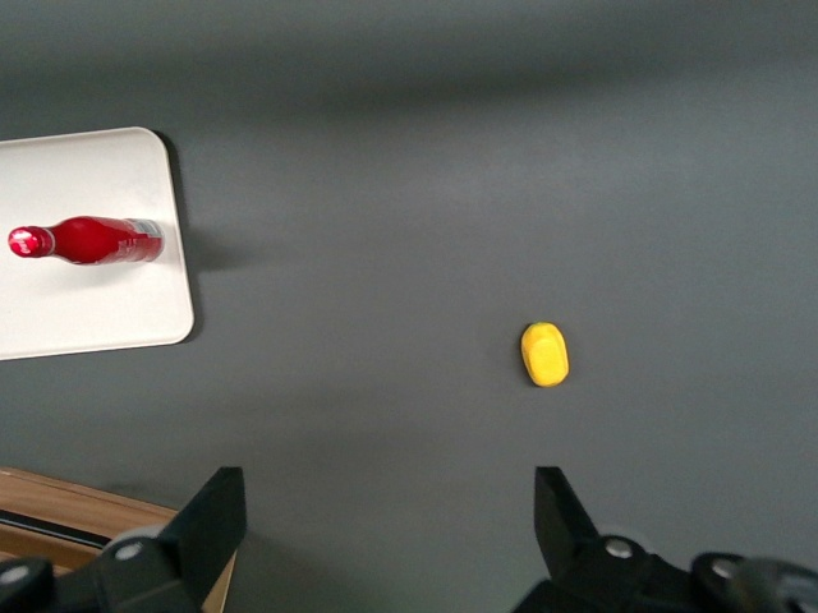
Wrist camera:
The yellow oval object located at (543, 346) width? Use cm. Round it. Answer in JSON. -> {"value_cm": 5}
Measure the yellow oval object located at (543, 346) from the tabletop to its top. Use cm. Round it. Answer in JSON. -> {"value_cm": 4}
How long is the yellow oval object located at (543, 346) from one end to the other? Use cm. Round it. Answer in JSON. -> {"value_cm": 8}
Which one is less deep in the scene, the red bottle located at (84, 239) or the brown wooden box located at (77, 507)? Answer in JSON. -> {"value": "red bottle"}
